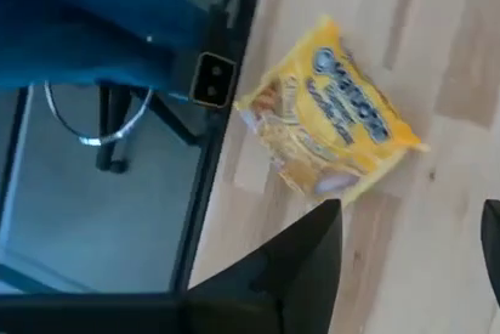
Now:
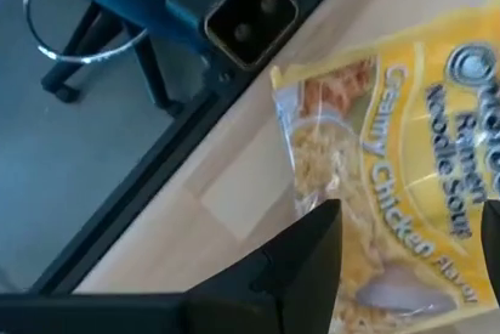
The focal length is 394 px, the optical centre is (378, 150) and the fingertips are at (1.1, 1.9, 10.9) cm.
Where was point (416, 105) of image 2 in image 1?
[303, 91]
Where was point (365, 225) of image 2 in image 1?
[306, 159]
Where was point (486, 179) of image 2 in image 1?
[350, 112]
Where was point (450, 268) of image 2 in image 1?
[349, 161]
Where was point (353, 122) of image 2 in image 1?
[279, 113]
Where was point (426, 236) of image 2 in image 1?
[334, 151]
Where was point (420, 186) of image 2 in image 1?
[321, 128]
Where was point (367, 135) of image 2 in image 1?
[286, 117]
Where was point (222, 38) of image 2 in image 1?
[202, 99]
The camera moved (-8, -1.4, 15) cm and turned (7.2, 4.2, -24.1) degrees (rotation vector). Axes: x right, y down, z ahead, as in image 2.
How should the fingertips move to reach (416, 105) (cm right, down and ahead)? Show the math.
Same point in image 1: (303, 91)
Lens distortion: small
With the camera's turn undone = (303, 91) rotated by (-7.2, -4.2, 24.1) degrees = (295, 108)
Parallax in x = 295 - 416 = -121 px
Pixels from centre = 295 - 378 = -83 px
Depth = (focal length * move right - pixels from centre * move ahead) / parallax = (394 * (-8) - (-83) * 15) / (-121) = (-3152 - (-1245)) / (-121) = -1907 / (-121) = 15.8 cm
Right of the camera = (x - centre x) * depth / focal length = (416 - 378) * 15.8 / 394 = 1.5 cm
Down from the camera = (y - centre y) * depth / focal length = (105 - 150) * 15.8 / 394 = -1.8 cm
Offset = (right, down, depth) - fingertips = (1.5, -1.8, 15.8) - (1.1, 1.9, 10.9) = (0.4, -3.7, 4.9) cm
Between the fingers? no
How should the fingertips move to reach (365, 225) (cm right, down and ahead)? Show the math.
Same point in image 1: (306, 159)
Lens distortion: small
With the camera's turn undone = (306, 159) rotated by (-7.2, -4.2, 24.1) degrees = (268, 171)
Parallax in x = 268 - 365 = -97 px
Pixels from centre = 268 - 378 = -110 px
Depth = (focal length * move right - pixels from centre * move ahead) / parallax = (394 * (-8) - (-110) * 15) / (-97) = (-3152 - (-1650)) / (-97) = -1502 / (-97) = 15.5 cm
Right of the camera = (x - centre x) * depth / focal length = (365 - 378) * 15.5 / 394 = -0.5 cm
Down from the camera = (y - centre y) * depth / focal length = (225 - 150) * 15.5 / 394 = 3.0 cm
Offset = (right, down, depth) - fingertips = (-0.5, 3.0, 15.5) - (1.1, 1.9, 10.9) = (-1.6, 1.1, 4.6) cm
Between the fingers? no
